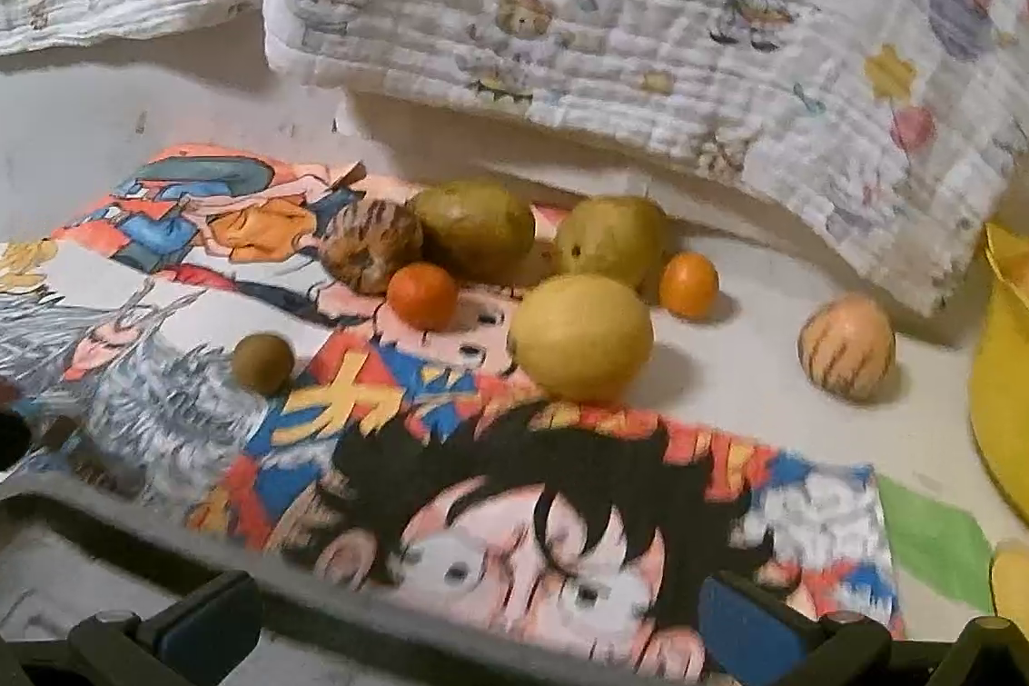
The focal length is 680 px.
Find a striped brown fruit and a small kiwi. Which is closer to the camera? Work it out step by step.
Striped brown fruit: pixel (369, 244), depth ≈ 32.7 cm
Small kiwi: pixel (262, 362), depth ≈ 27.9 cm
Depths: 27.9 < 32.7
Closer: small kiwi
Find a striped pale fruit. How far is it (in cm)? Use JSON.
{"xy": [845, 350], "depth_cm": 30.2}
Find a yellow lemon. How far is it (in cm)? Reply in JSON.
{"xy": [580, 334], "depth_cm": 27.4}
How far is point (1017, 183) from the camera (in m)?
0.266
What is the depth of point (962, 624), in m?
0.219
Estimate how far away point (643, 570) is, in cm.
23.6
